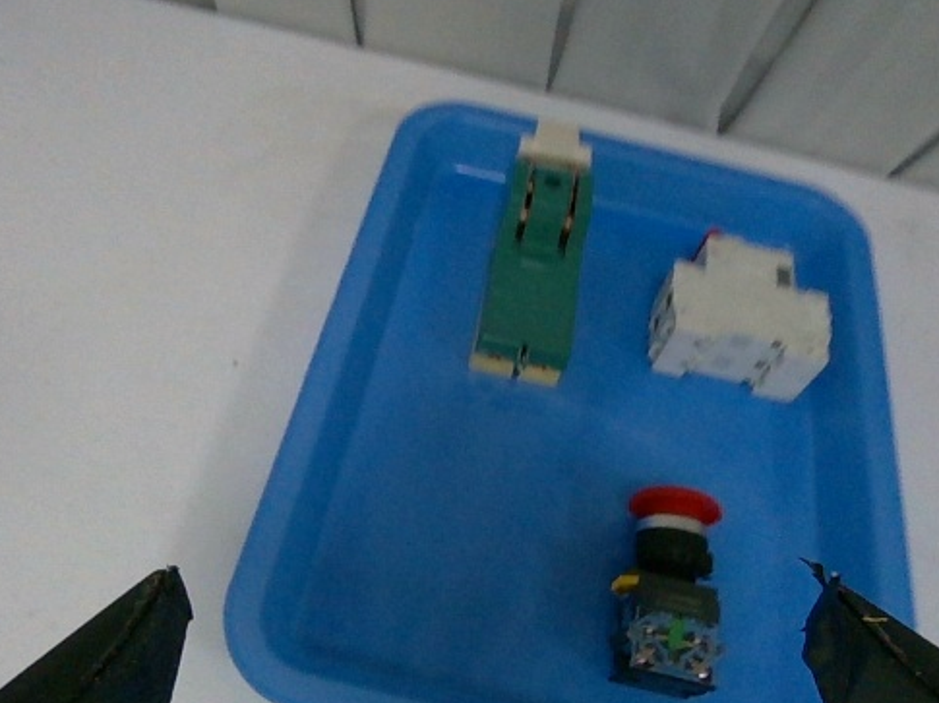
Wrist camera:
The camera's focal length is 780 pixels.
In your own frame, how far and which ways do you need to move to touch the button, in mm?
86 mm to the right, 132 mm down and 141 mm forward.

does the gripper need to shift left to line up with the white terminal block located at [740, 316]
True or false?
False.

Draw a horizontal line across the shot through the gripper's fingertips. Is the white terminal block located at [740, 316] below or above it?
Above.

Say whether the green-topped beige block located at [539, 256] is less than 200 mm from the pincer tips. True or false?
False.

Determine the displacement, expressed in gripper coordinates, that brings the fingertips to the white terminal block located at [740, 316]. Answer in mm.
141 mm to the right, 70 mm down and 255 mm forward.

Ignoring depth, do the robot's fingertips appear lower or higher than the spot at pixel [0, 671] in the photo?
Higher.

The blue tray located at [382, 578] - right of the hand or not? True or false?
False.

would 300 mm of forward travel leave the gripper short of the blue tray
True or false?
False.

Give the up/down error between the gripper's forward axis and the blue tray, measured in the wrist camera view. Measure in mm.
147 mm down.

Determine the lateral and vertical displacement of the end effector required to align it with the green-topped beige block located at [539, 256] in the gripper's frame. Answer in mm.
49 mm to the right and 51 mm down.

